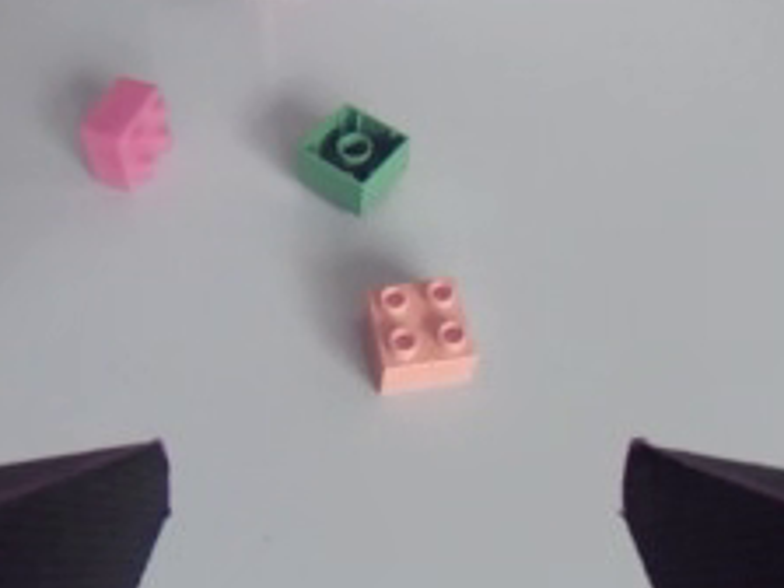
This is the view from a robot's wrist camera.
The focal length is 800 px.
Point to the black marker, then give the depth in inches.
no black marker in this image

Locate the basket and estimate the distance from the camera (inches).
no basket in this image

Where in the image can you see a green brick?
351,155

